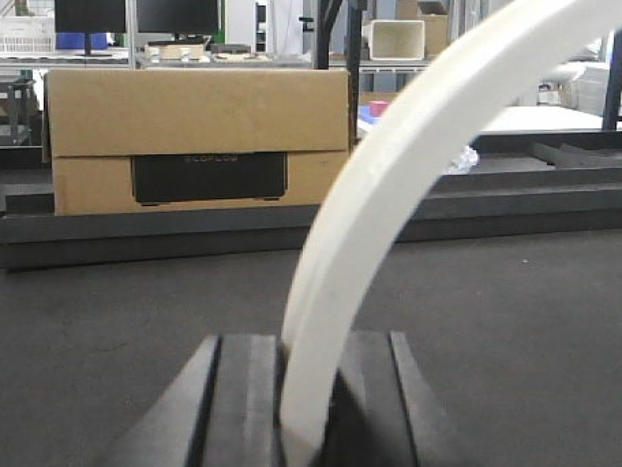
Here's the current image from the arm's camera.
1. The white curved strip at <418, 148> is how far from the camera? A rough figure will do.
3 inches.
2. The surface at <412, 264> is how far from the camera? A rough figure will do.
41 inches.
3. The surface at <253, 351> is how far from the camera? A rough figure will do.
4 inches.
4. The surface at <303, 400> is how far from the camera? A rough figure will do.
3 inches.
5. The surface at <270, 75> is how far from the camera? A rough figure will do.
40 inches.
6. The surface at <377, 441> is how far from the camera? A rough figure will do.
3 inches.
